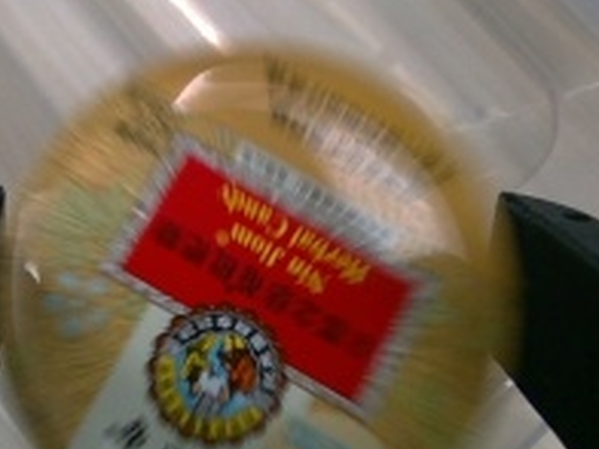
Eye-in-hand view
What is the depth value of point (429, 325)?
84 mm
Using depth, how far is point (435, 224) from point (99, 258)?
41 mm
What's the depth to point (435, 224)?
85 mm
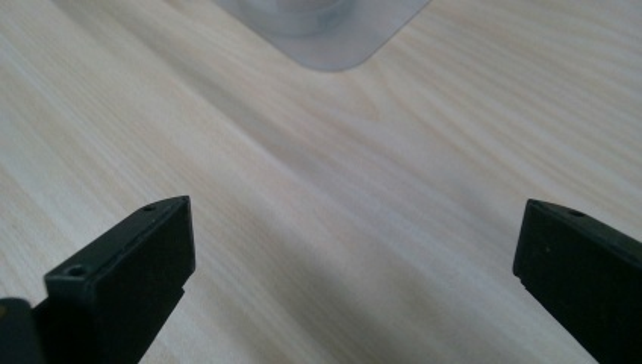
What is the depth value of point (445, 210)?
144 mm
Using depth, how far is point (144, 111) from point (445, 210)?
149 mm
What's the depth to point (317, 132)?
157 mm
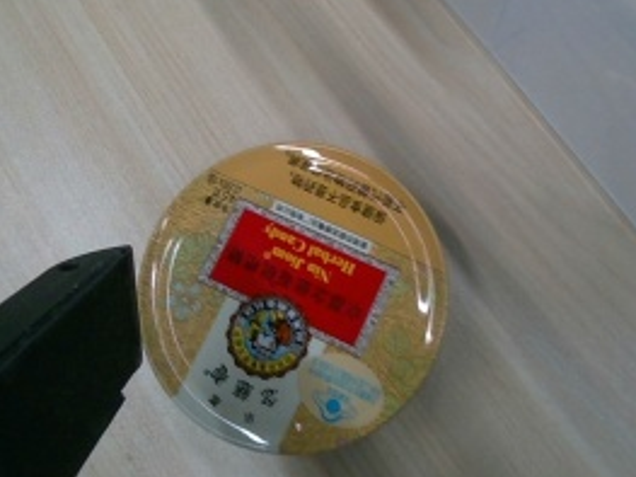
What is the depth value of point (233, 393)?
115 mm
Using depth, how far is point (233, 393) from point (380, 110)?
87 mm
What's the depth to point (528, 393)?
133 mm
